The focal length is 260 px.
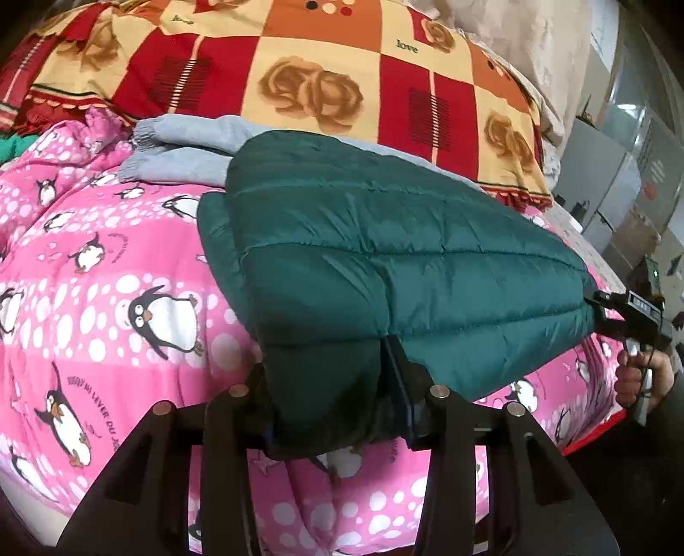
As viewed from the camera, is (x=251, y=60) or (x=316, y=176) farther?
(x=251, y=60)

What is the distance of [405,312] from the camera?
4.31 inches

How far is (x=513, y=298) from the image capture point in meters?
0.126

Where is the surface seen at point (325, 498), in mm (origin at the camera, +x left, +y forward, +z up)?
(7, 109, -121)

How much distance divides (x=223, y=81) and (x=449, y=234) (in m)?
0.504

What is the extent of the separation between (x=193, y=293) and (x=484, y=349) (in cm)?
18.2

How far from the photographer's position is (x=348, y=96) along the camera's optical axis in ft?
1.409

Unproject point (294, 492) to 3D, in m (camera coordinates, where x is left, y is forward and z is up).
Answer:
(0.024, 0.105, -0.113)

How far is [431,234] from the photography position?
0.131 metres

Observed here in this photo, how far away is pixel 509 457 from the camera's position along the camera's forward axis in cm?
4.6

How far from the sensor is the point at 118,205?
21.6 centimetres

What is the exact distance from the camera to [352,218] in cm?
12.3

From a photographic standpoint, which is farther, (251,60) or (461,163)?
(461,163)

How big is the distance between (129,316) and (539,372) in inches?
14.14

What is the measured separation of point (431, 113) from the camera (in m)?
0.481

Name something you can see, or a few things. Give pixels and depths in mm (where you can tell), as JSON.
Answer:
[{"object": "pink penguin blanket", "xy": [107, 300]}, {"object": "grey sweatshirt", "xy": [188, 150], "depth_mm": 313}, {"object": "dark green quilted puffer jacket", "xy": [385, 257], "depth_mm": 119}]

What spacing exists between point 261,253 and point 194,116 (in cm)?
41.0

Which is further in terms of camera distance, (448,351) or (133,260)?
(133,260)
